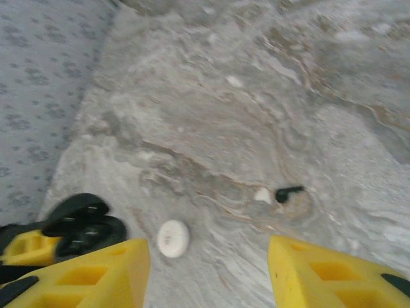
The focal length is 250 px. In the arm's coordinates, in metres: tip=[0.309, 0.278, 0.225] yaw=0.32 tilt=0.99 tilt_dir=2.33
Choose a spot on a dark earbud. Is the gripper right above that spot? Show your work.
Dark earbud: pixel (290, 191)
Spot straight below the gripper: (321, 256)
Offset right in the picture ~ -0.019 m
Offset up in the picture ~ 0.070 m
Picture right, in the arm's axes = (cos(yaw), sin(yaw)) = (cos(0.32), sin(0.32)) = (0.949, 0.315)
Picture up, in the arm's axes = (-sin(yaw), cos(yaw)) = (-0.315, 0.949)
Move = offset right * picture right + offset up * picture up = -0.019 * (0.949, 0.315) + 0.070 * (-0.315, 0.949) = (-0.040, 0.060) m
New position = tip + move = (0.309, 0.278) + (-0.040, 0.060) = (0.269, 0.338) m
Length of the move = sqrt((-0.040)**2 + 0.060**2) = 0.072 m
Lined up (within 0.02 m)? 0.072 >= 0.02, so no
